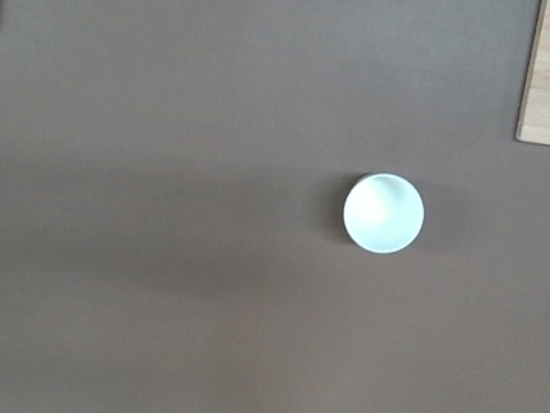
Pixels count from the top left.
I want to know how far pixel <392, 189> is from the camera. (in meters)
0.564
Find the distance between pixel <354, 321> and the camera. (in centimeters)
67.4
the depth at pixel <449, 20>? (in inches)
23.7
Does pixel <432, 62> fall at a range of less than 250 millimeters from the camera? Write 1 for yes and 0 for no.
0
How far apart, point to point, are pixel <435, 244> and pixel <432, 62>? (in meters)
0.196
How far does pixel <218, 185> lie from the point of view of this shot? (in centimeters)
65.5
